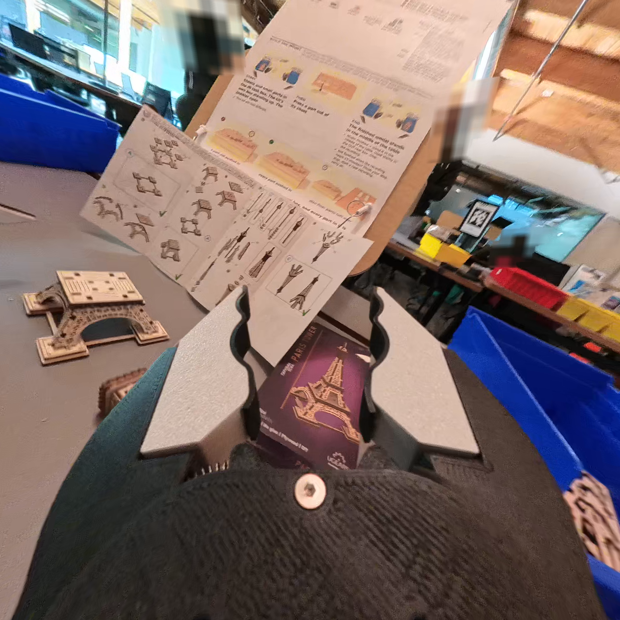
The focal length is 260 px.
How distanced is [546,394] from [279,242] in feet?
1.468

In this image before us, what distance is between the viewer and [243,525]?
0.148ft

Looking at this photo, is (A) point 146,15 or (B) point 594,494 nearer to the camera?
(B) point 594,494

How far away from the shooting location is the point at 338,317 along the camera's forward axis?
423mm

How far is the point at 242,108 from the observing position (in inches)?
14.58

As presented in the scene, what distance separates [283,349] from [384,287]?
273.5cm

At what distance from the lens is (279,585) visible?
0.129 feet

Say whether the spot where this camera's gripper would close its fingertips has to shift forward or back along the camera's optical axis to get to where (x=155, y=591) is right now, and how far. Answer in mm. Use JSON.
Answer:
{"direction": "back", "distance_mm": 114}

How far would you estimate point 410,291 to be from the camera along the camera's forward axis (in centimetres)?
296.7

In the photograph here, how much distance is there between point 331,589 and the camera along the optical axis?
39mm

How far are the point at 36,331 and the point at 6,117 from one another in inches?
17.62

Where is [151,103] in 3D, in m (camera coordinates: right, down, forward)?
(-1.985, -2.589, 3.267)

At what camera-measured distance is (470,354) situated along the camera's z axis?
32.0 centimetres

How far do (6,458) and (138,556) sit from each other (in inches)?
6.43

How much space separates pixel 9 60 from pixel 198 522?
14.653ft

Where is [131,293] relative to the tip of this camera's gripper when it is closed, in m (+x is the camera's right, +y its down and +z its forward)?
(-0.152, 0.001, 0.069)

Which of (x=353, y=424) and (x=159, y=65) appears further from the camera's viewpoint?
(x=159, y=65)

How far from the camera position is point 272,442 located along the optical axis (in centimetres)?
17.9

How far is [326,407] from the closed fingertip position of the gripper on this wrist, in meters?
0.124

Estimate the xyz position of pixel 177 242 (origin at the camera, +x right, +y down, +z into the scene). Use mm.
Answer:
(-171, -86, 335)

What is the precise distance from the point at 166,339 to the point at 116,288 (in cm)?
5.9

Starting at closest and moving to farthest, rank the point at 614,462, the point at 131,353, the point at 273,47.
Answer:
the point at 131,353, the point at 614,462, the point at 273,47

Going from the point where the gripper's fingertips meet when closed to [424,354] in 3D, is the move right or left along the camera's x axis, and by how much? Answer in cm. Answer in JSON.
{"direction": "right", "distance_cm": 3.8}

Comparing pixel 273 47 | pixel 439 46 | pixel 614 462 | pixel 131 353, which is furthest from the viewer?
pixel 273 47

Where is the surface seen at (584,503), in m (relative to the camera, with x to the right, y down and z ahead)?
(0.271, 0.191, 0.257)

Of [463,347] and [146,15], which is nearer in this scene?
[463,347]

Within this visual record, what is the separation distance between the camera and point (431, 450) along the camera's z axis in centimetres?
6.1
